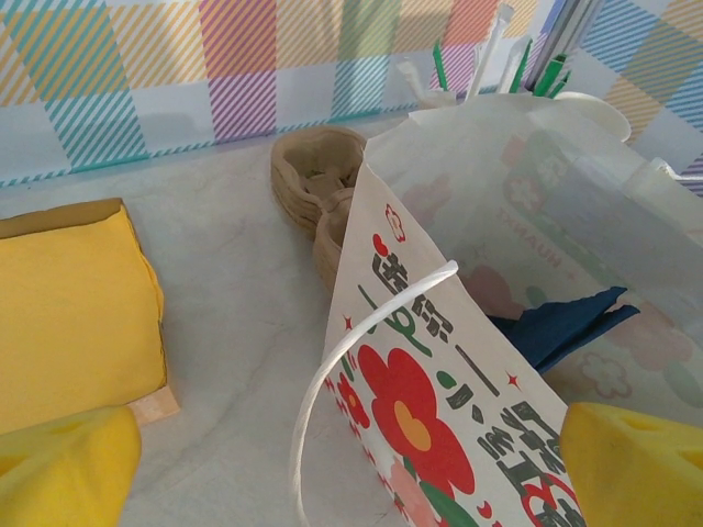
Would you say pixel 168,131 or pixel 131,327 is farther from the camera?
That's pixel 168,131.
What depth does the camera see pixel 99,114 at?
I'd estimate 48.7 cm.
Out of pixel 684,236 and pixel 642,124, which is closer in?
Pixel 684,236 is closer.
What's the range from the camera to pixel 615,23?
Looks like 67.4 cm.
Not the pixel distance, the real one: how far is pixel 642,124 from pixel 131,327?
Roughly 78.1 cm in a straight line.
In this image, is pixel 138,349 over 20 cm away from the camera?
yes
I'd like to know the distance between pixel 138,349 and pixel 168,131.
30.9 cm or so.
